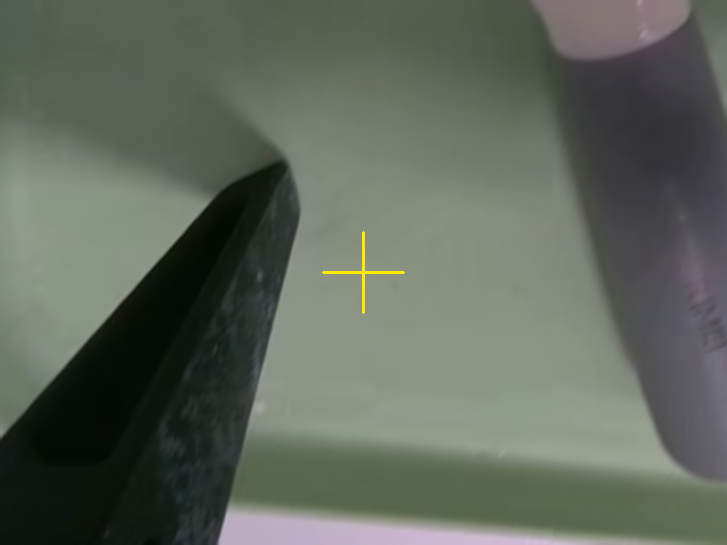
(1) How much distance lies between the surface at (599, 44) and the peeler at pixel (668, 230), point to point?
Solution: Around 2.6 cm.
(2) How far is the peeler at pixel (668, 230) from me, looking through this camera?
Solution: Around 10.7 cm.
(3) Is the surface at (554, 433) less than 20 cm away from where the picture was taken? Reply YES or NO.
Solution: YES.
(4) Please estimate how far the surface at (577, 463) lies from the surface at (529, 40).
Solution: Around 9.3 cm.
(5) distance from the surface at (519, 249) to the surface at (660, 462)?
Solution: Around 6.6 cm.
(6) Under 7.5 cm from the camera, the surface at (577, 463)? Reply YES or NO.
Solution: NO.
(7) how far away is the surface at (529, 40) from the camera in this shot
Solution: Around 11.0 cm.
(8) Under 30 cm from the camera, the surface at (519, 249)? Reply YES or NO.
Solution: YES.
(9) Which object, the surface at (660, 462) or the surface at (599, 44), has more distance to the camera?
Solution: The surface at (660, 462).
